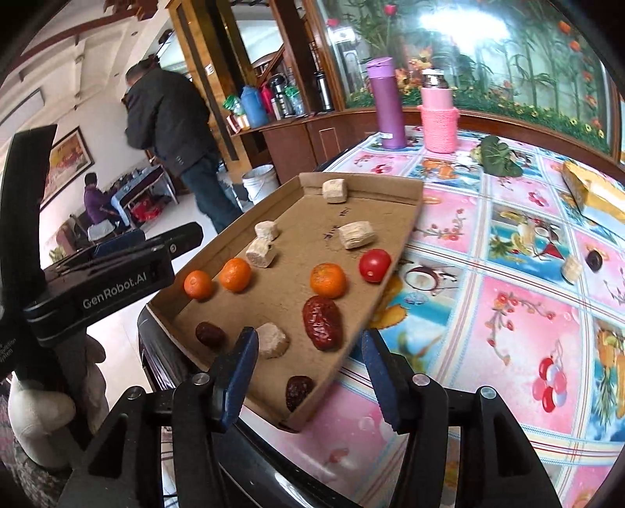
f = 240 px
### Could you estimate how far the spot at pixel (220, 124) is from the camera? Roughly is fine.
about 1.85m

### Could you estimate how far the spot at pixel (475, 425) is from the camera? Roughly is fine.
about 0.05m

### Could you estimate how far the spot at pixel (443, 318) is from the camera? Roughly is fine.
about 0.17m

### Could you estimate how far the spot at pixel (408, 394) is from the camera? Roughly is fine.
about 0.07m

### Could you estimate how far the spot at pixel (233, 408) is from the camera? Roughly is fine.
about 0.07m

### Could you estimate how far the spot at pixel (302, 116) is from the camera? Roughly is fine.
about 1.42m

